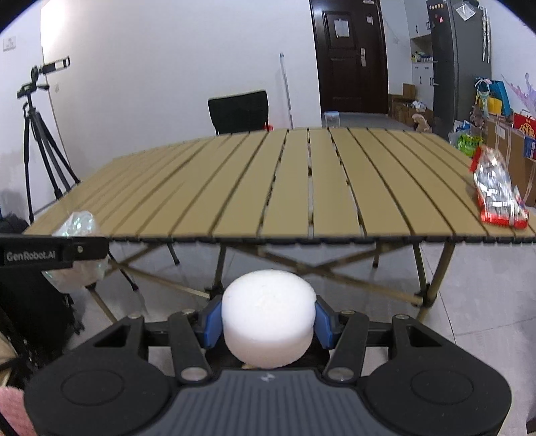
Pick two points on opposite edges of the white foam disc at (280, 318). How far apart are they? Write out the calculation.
True size ≈ 4.7 cm
Endpoints: (221, 318), (315, 318)
Size in the image = 315 - 221 = 94 px
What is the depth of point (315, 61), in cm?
142.5
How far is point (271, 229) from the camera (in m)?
0.286
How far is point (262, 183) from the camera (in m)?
0.391
